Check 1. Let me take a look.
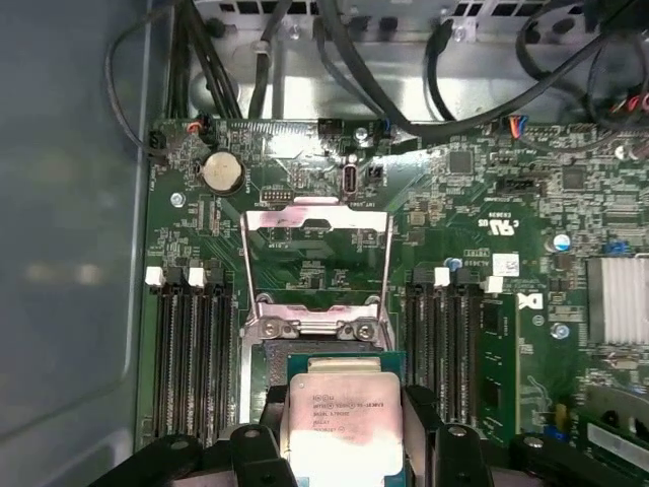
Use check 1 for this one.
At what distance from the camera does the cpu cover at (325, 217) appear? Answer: ~20.2 centimetres
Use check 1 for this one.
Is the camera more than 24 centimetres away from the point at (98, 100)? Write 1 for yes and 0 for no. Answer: 0
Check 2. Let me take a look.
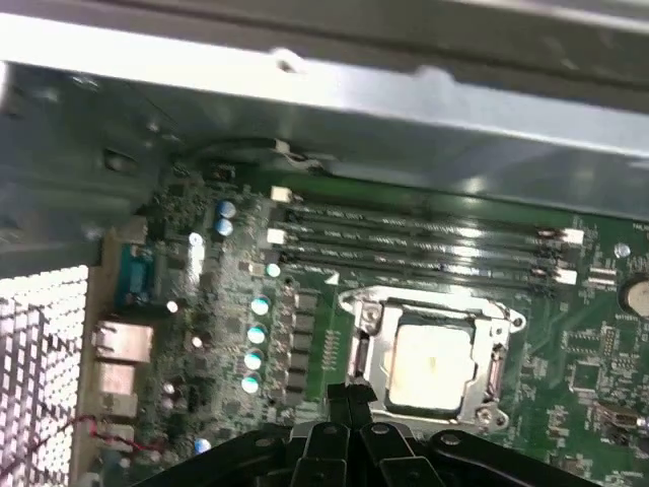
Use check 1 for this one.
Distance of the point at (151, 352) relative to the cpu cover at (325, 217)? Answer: ~11.0 centimetres
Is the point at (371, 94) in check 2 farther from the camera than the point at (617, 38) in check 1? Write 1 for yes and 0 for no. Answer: 0
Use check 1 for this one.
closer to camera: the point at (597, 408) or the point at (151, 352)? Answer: the point at (597, 408)
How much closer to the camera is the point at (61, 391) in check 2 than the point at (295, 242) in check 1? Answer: 4.3 centimetres
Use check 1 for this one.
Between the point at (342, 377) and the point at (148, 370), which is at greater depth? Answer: the point at (148, 370)
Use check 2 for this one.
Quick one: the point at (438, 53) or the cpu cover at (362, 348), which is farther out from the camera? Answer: the cpu cover at (362, 348)
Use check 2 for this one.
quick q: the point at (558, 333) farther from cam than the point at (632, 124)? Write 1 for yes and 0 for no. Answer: 1
